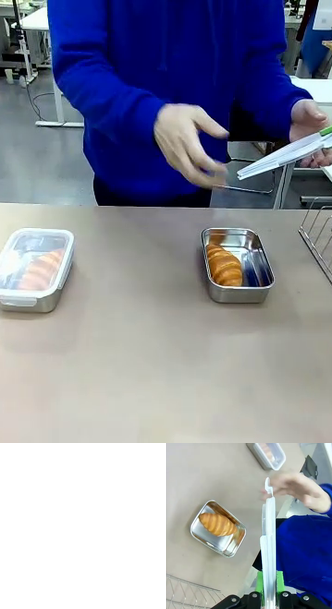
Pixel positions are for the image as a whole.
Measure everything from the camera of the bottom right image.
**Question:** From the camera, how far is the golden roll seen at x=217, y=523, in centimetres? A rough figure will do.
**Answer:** The golden roll seen at x=217, y=523 sits 42 centimetres from the camera.

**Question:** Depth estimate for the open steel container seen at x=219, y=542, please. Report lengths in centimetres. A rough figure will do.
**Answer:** In camera coordinates, the open steel container seen at x=219, y=542 has a depth of 49 centimetres.

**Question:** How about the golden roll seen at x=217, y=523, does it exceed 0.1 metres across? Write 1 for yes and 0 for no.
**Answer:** 0

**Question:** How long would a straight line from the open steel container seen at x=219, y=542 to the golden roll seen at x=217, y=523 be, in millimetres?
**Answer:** The open steel container seen at x=219, y=542 and the golden roll seen at x=217, y=523 are 90 millimetres apart.

